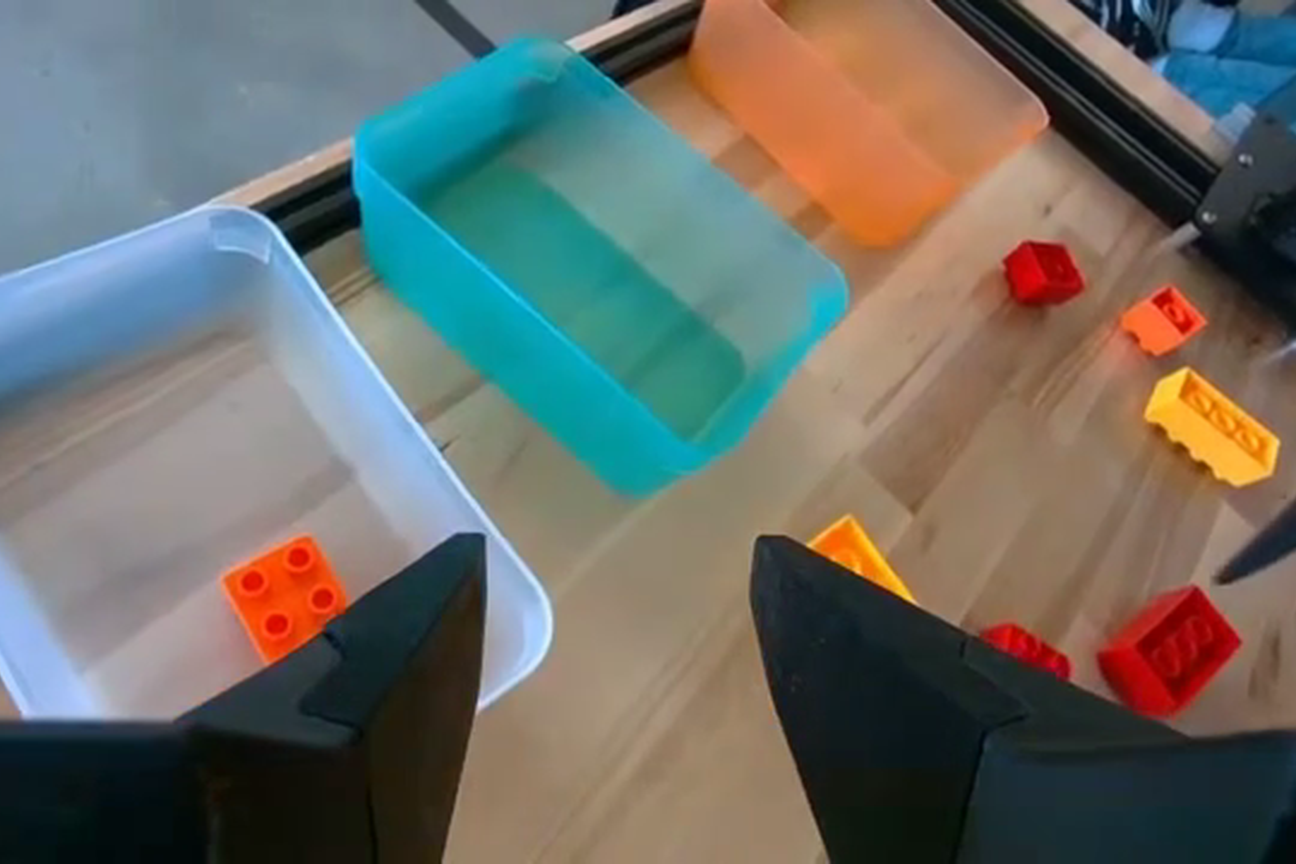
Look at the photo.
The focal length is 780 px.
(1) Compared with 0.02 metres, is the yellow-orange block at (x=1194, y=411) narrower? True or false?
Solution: False
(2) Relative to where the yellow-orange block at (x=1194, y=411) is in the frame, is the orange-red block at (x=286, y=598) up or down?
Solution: down
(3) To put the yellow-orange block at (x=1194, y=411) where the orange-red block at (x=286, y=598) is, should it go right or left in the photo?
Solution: left
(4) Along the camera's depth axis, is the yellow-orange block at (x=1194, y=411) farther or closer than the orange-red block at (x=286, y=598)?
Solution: farther
